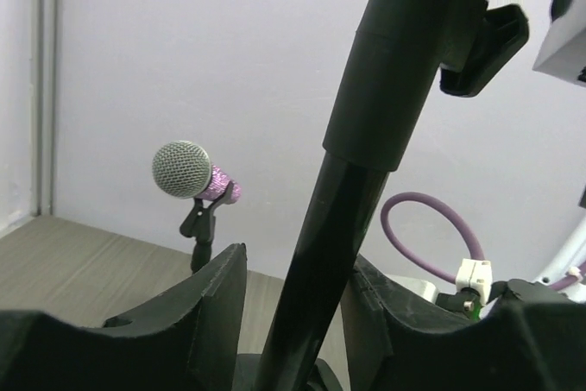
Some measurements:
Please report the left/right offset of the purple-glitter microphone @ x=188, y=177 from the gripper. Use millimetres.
90 mm left
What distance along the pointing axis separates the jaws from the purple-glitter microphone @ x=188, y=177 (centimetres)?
14.4 cm
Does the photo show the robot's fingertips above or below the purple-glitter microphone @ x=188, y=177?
below
